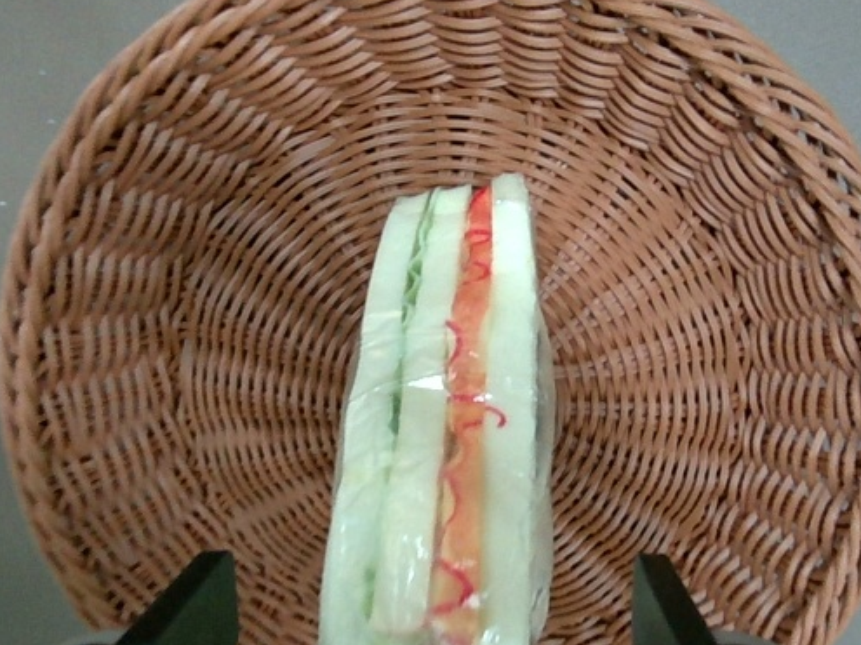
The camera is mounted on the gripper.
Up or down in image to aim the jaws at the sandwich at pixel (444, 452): up
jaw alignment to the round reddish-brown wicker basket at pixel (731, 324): 10 cm right / 5 cm up
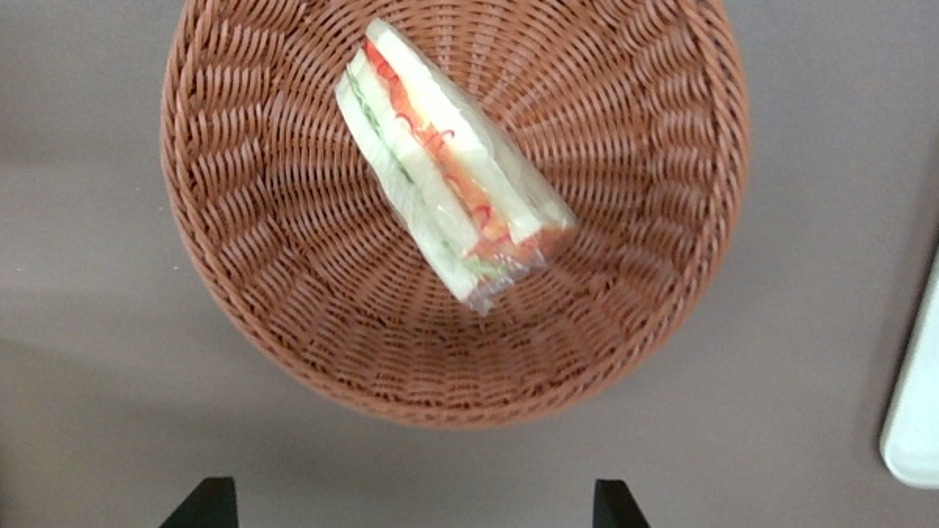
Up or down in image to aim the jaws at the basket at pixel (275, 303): up
